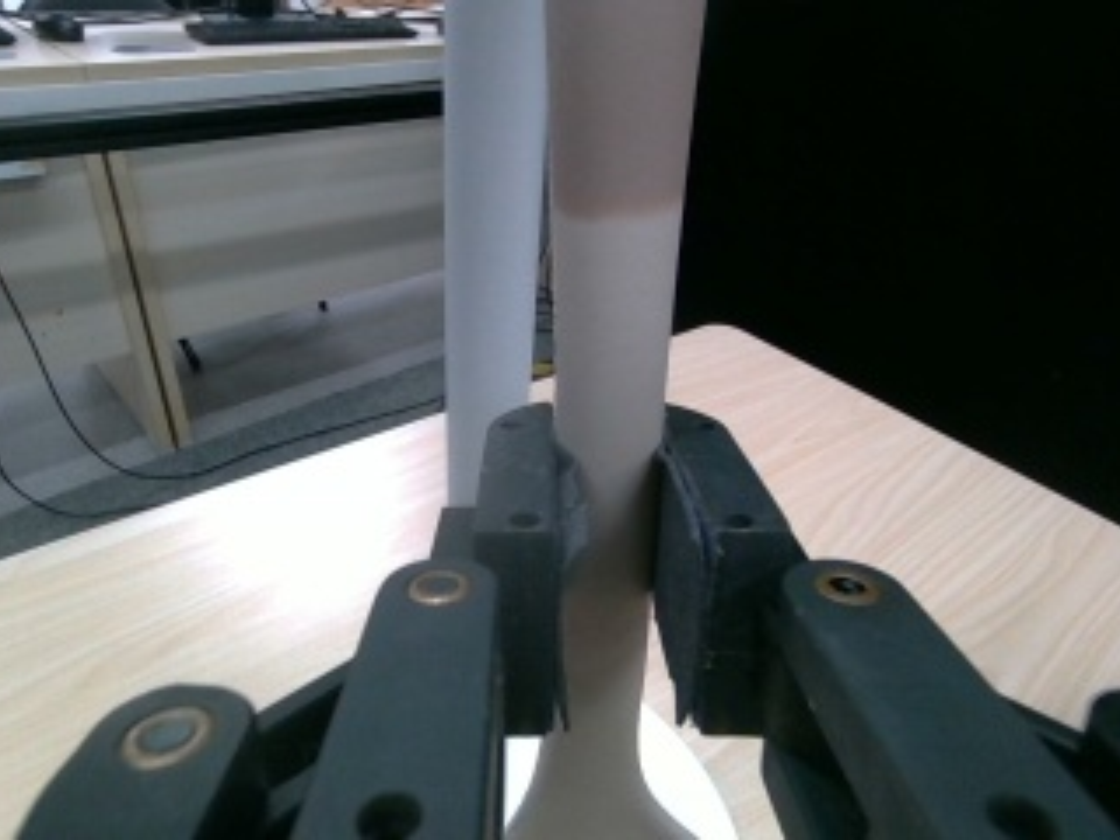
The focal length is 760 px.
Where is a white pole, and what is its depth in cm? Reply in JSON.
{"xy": [495, 229], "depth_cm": 14.1}
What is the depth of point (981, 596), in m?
0.439
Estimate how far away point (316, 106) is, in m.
1.025
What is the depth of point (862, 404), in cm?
61.2
